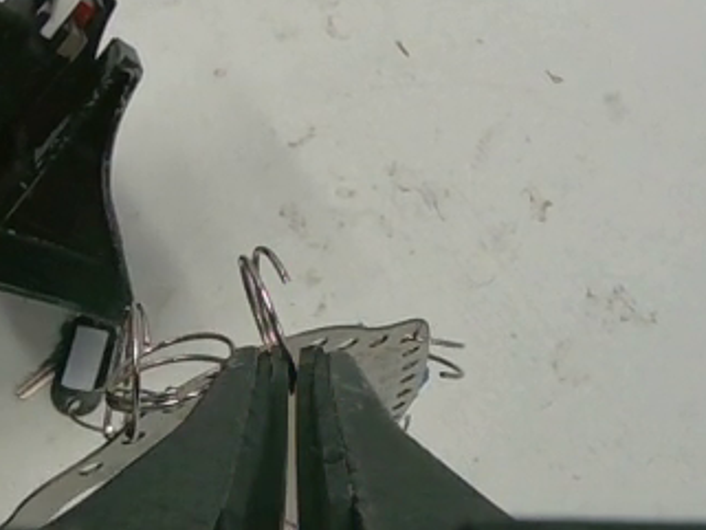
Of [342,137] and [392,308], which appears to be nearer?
[392,308]

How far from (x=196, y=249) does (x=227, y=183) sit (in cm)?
4.3

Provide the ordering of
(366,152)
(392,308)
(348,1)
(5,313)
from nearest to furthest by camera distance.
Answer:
(5,313) → (392,308) → (366,152) → (348,1)

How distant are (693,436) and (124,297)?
27.6 cm

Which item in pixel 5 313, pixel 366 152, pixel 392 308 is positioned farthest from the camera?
pixel 366 152

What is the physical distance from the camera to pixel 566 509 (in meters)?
0.43

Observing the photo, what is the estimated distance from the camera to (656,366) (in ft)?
1.58

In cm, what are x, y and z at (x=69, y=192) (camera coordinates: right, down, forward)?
(-10.3, -2.6, 34.0)

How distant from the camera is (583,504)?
1.427 ft

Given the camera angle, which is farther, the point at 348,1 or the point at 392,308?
the point at 348,1

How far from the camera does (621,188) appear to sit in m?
0.54

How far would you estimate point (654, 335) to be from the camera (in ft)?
1.60

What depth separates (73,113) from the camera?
1.044 feet

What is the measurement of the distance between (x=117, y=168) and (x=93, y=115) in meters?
0.16

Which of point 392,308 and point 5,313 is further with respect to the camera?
point 392,308

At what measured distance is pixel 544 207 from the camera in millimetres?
517

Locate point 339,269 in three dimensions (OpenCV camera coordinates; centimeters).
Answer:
(-0.7, 0.2, 47.2)

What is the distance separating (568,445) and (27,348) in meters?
0.25

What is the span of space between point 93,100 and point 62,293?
0.09 meters

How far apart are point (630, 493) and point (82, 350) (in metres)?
0.26

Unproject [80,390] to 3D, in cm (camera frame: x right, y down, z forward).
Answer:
(-11.9, 5.4, 41.2)

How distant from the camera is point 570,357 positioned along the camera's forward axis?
473 millimetres

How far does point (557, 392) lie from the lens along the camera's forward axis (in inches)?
18.15
